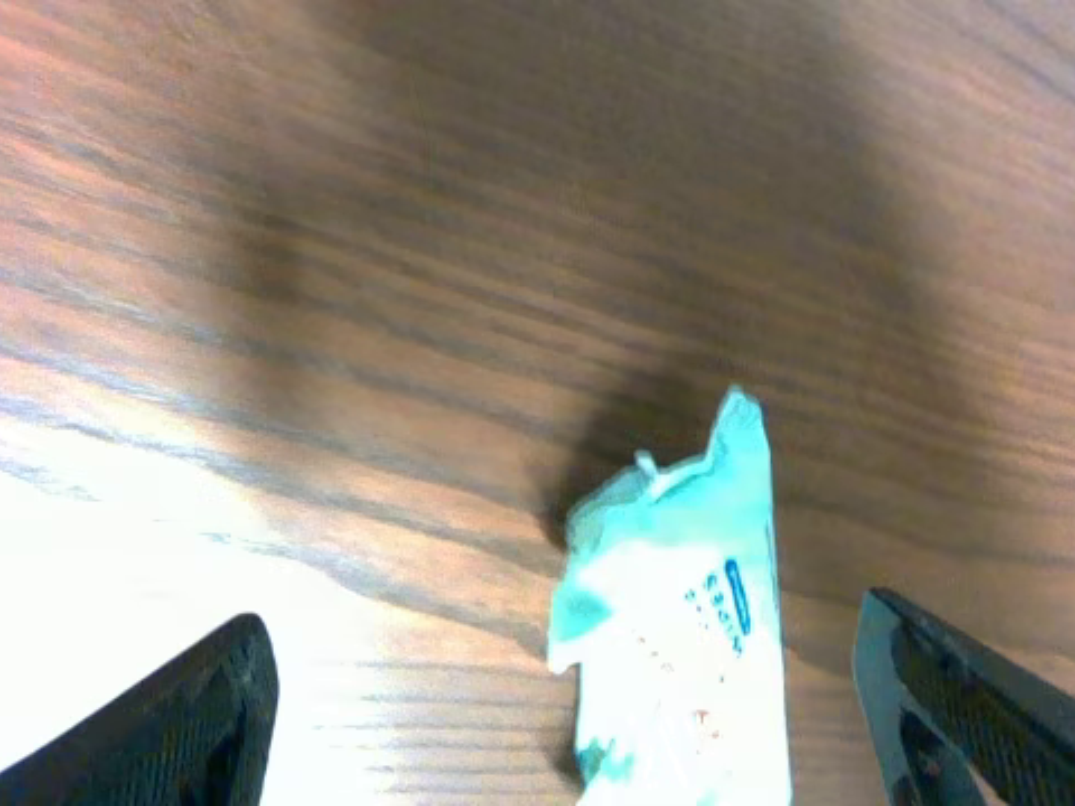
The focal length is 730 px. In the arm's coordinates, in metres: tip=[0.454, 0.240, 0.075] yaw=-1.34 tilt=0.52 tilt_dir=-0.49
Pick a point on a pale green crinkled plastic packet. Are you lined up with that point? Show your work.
Pale green crinkled plastic packet: at (666, 625)
Spot straight below the gripper: (427, 536)
Offset right in the image ~ 0.044 m
Offset up in the image ~ -0.014 m
Image right, in the arm's axes = (cos(yaw), sin(yaw)) = (cos(-1.34), sin(-1.34)) = (0.229, -0.973)
Image up, in the arm's axes = (-sin(yaw), cos(yaw)) = (0.973, 0.229)
Move = offset right * image right + offset up * image up = 0.044 * (0.229, -0.973) + (-0.014) * (0.973, 0.229) = (-0.004, -0.046) m
Goal = tip + move = (0.454, 0.240) + (-0.004, -0.046) = (0.450, 0.194) m
Length of the move = sqrt((-0.004)**2 + (-0.046)**2) = 0.046 m
Lined up (within 0.02 m)? 0.046 >= 0.02, so no
